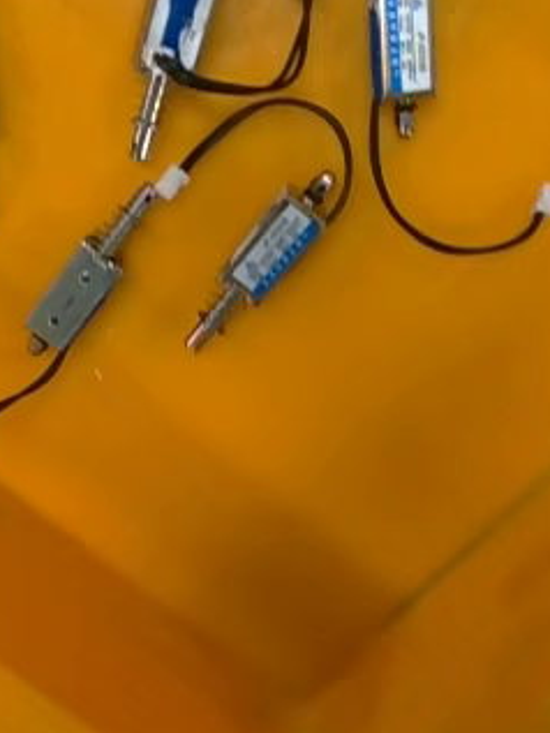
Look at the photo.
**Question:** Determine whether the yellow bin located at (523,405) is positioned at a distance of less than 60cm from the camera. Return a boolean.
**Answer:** True

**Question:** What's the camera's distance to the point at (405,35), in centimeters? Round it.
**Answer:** Approximately 23cm.

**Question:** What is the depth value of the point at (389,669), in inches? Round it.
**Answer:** Approximately 11in.

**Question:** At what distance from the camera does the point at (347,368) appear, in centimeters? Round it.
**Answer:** Approximately 27cm.

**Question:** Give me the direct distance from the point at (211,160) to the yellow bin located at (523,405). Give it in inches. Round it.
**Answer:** Approximately 5in.

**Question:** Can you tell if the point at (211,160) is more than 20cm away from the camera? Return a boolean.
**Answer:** True

